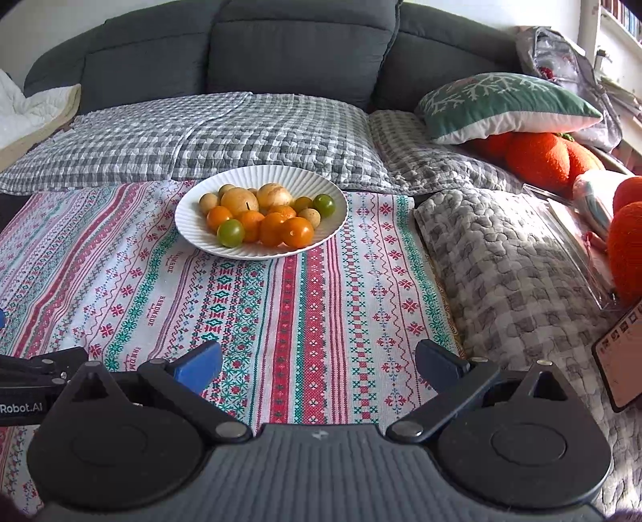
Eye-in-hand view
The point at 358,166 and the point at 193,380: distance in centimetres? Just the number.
41.0
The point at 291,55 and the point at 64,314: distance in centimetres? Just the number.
85.8
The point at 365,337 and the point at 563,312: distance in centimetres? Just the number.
20.2
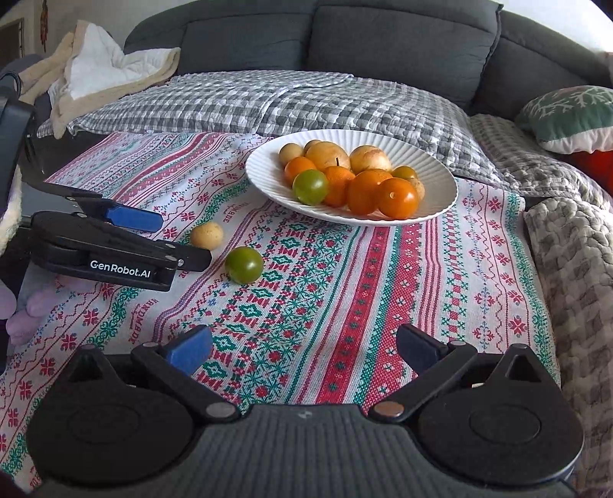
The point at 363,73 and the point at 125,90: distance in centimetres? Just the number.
86.2
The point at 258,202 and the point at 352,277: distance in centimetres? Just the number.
12.9
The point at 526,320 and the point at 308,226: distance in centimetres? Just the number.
19.8
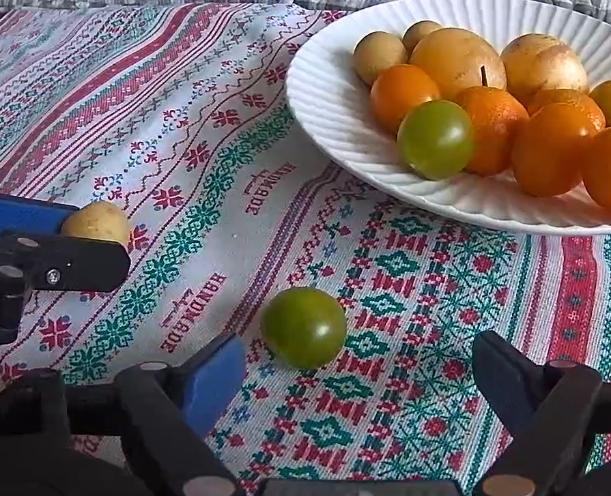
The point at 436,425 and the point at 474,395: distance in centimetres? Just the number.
1.7
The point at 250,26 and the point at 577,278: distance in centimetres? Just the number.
27.3
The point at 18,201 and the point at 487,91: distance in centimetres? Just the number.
18.9
